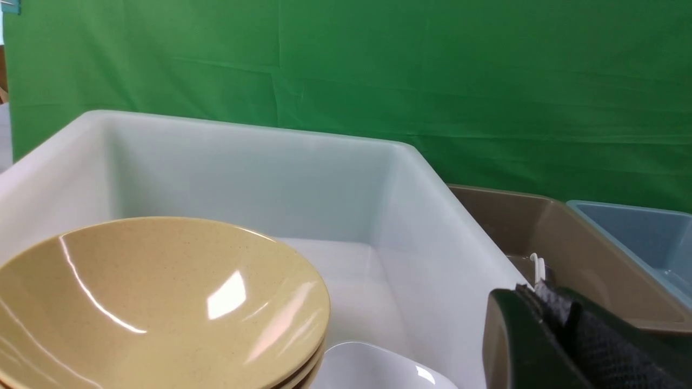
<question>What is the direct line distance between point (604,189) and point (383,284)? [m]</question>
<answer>0.40 metres</answer>
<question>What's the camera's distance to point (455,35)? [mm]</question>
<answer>634 millimetres</answer>
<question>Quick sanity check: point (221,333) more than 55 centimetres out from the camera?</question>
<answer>No</answer>
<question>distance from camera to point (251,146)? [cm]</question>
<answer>61 centimetres</answer>
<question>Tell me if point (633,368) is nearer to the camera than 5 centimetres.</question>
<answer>No</answer>
